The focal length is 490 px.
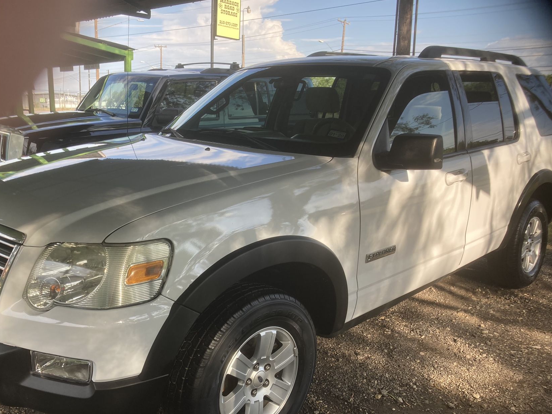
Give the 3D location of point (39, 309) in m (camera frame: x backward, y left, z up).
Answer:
(-1.84, 0.89, -0.39)

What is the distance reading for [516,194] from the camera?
159 inches

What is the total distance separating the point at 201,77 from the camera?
22.9 ft

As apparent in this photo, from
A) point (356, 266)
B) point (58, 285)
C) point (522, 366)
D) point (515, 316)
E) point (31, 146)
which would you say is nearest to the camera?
point (58, 285)

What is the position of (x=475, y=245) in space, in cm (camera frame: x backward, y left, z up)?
(-368, -148, -28)

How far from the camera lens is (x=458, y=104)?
3401mm

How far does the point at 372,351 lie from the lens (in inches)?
133

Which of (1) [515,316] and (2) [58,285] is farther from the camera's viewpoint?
(1) [515,316]

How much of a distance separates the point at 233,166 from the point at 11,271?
111 centimetres

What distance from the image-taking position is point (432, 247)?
320 cm

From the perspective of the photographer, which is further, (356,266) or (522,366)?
(522,366)

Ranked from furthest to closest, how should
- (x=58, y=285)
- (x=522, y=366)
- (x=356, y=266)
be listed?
(x=522, y=366) → (x=356, y=266) → (x=58, y=285)

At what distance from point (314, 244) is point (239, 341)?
581mm

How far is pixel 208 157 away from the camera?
2.70m

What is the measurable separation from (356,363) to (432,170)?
1.33 m

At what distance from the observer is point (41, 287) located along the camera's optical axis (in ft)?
6.10

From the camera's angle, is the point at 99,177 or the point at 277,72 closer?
the point at 99,177

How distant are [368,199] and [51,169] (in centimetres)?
167

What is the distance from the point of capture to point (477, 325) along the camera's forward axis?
3829 mm

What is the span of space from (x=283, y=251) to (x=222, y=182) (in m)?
0.43

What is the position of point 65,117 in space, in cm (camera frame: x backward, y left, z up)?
(-624, 269, 114)

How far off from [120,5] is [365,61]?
3290 millimetres

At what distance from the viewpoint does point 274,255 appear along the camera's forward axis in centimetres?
222
